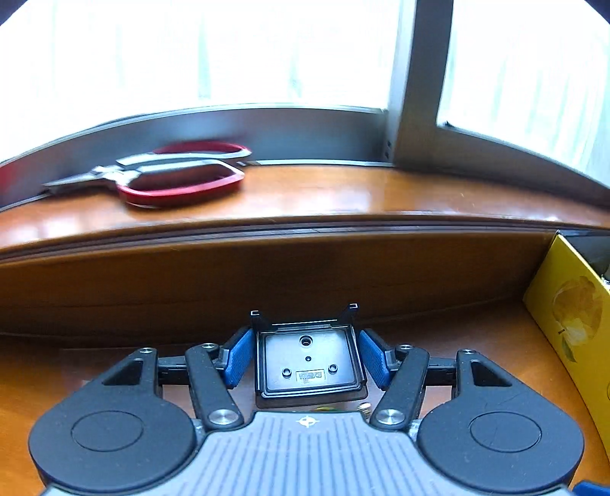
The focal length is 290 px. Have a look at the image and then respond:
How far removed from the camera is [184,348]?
20.1 cm

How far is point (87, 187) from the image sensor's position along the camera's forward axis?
0.201 metres

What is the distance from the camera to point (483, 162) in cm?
27.3

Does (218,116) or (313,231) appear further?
(218,116)

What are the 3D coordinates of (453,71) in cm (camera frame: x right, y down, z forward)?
(15.9, -21.0, 22.6)

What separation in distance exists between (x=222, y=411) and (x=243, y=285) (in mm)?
123

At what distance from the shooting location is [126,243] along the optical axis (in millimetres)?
151

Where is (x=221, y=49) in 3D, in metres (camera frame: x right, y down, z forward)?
(-0.110, -0.275, 0.274)

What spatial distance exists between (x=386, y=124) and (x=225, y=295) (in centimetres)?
22.7

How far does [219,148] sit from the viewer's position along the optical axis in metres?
0.246

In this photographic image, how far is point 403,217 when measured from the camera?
7.31 inches

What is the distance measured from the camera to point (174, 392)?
0.169m

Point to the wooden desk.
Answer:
(476, 343)

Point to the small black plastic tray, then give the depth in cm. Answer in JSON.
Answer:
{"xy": [309, 363], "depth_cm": 14.4}

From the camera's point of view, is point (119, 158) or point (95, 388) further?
point (119, 158)

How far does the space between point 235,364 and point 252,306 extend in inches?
3.45

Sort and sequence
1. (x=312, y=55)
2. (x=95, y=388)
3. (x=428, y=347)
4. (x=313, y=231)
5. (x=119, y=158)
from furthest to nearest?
1. (x=312, y=55)
2. (x=119, y=158)
3. (x=428, y=347)
4. (x=313, y=231)
5. (x=95, y=388)

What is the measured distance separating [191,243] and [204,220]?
0.054ft

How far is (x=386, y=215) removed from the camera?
183 mm
